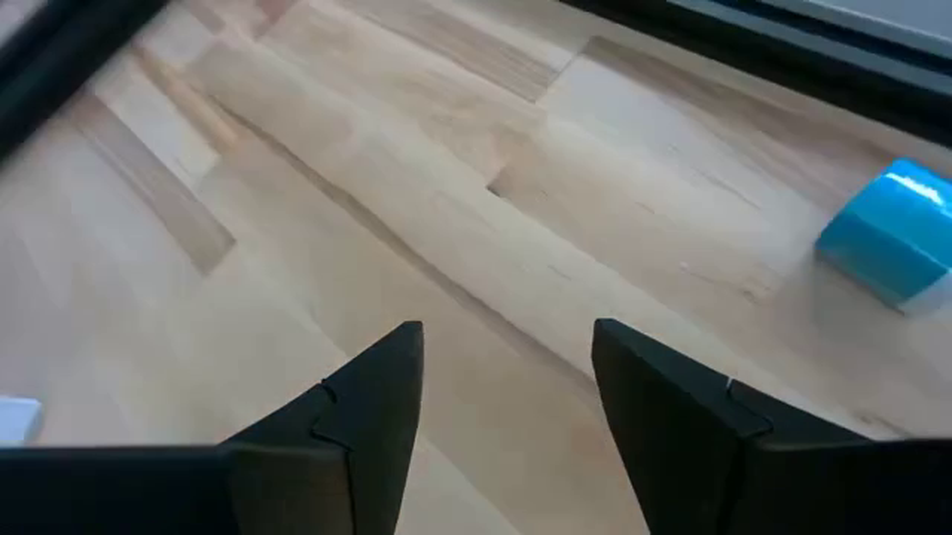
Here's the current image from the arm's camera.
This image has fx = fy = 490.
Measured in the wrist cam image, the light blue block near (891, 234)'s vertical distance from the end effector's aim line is 19 mm up.
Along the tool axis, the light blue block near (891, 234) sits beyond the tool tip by 24 mm.
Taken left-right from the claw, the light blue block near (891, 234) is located 99 mm to the right.
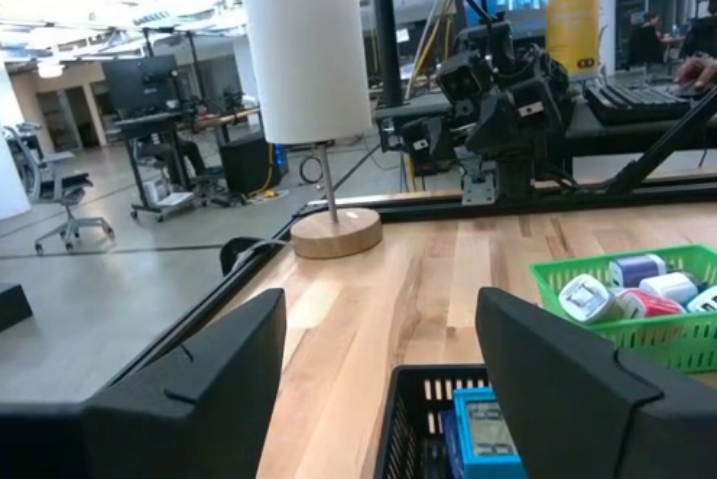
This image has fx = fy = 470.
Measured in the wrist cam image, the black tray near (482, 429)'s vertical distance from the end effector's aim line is 137 mm down.
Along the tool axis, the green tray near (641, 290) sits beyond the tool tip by 210 mm.
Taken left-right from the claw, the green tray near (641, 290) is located 211 mm to the right.
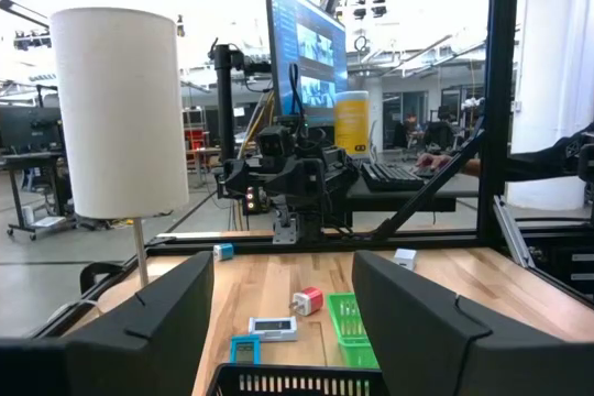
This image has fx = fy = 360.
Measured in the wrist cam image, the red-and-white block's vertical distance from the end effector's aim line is 250 mm down.
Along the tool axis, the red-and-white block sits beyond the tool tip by 334 mm.
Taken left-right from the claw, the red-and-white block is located 63 mm to the right.
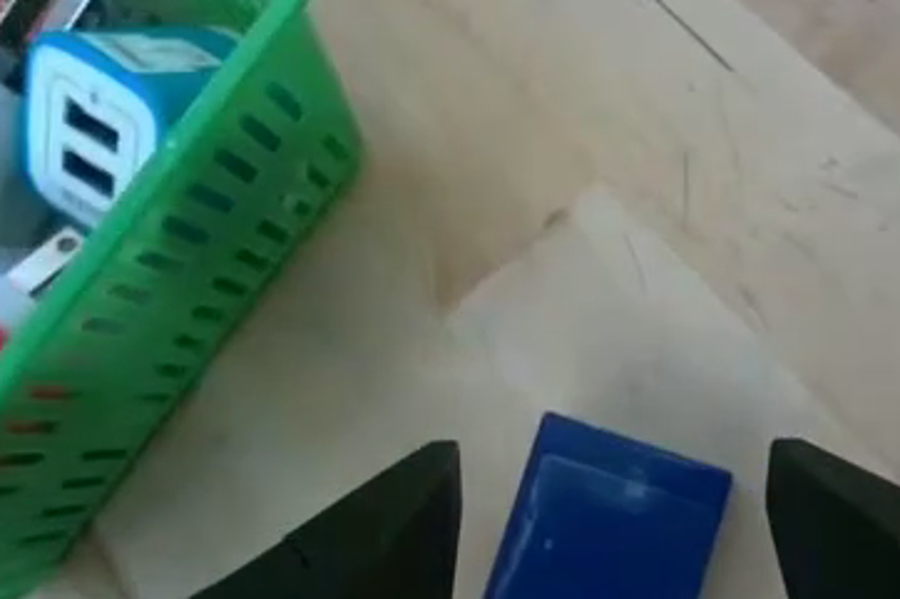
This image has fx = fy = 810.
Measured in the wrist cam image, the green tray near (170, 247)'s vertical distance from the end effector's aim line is 22 mm up.
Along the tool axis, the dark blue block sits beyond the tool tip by 12 mm.
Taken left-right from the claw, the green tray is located 74 mm to the left.
